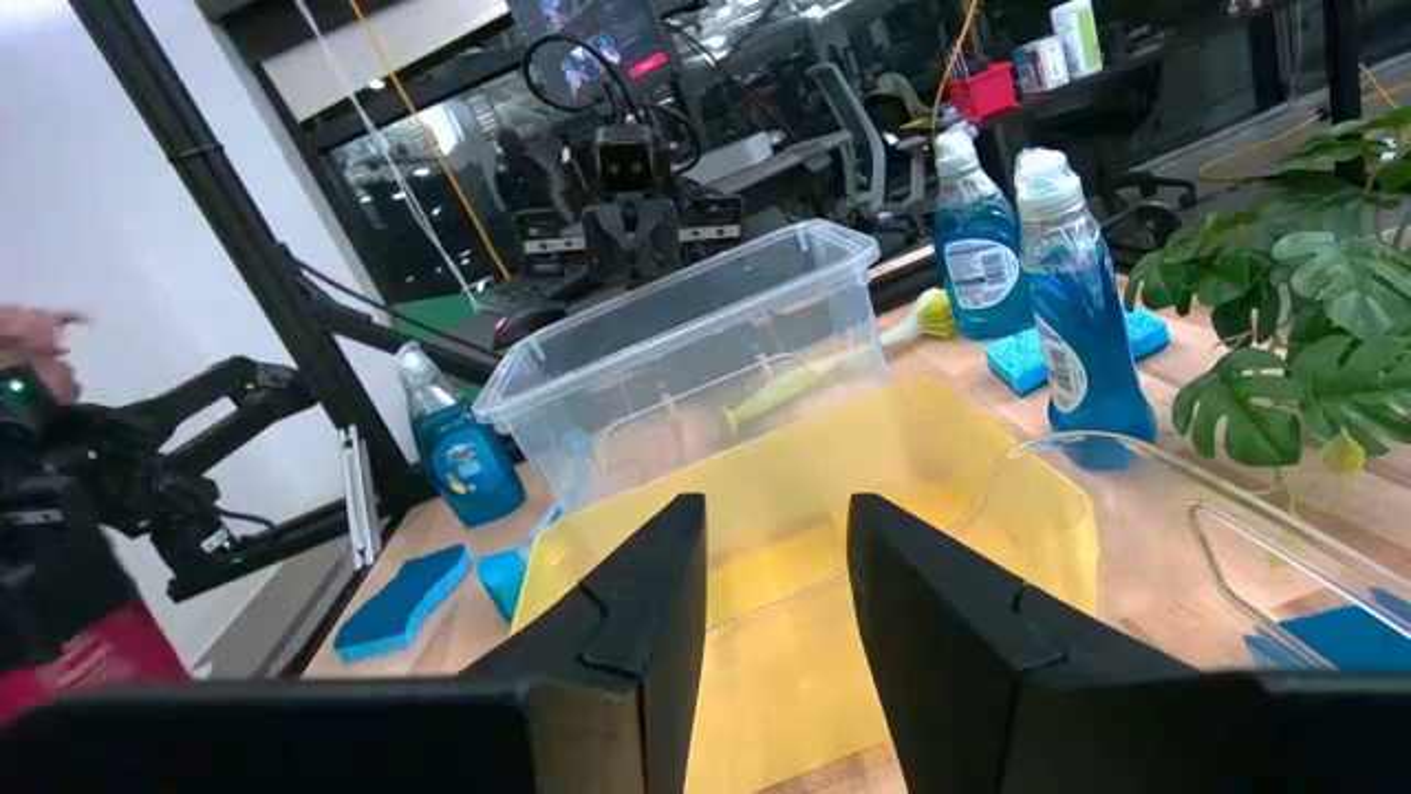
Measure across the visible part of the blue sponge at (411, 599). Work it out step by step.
Real size ≈ 11.3 cm
Edge pixels: (351, 660), (464, 548)
Apparent size = √((464 - 351)² + (660 - 548)²) = 159 px
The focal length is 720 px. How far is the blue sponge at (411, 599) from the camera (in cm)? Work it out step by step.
Depth = focal length × real size / apparent size = 720 × 11.3 / 159 = 51.2 cm
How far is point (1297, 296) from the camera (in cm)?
29.9
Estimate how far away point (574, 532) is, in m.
0.425
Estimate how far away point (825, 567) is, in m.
0.395
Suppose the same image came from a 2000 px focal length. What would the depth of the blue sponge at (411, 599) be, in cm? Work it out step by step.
Depth = focal length × real size / apparent size = 2000 × 11.3 / 159 = 142.1 cm
